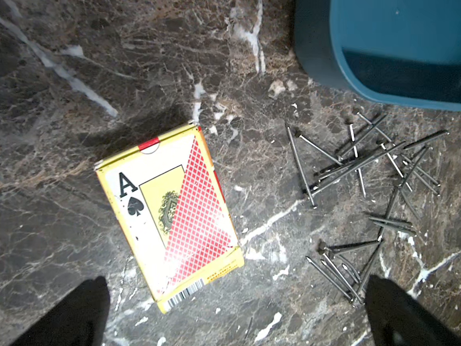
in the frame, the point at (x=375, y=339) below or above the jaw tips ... below
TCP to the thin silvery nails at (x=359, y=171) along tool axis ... 16.2 centimeters
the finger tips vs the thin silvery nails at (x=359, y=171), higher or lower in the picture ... lower
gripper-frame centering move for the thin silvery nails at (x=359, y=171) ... right 12.1 centimeters / down 6.0 centimeters
